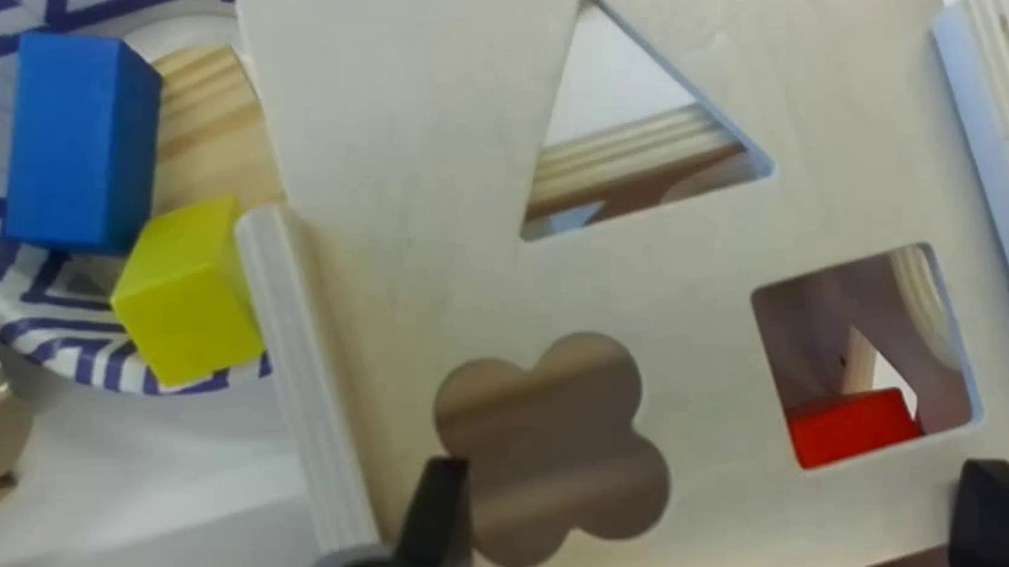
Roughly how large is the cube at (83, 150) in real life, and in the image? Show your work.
Real span ≈ 6.1 cm
Edges: (75, 252), (92, 36)
Span in the image = √((92 − 75)² + (252 − 36)²) = 217 px
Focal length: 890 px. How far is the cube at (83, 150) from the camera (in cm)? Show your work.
Depth = focal length × real span / span in the image = 890 × 6.1 / 217 = 25.0 cm
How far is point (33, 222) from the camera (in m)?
0.26
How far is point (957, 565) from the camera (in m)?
0.16
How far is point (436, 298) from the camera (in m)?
0.16
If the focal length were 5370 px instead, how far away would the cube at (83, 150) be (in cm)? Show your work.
Depth = focal length × real span / span in the image = 5370 × 6.1 / 217 = 151.0 cm
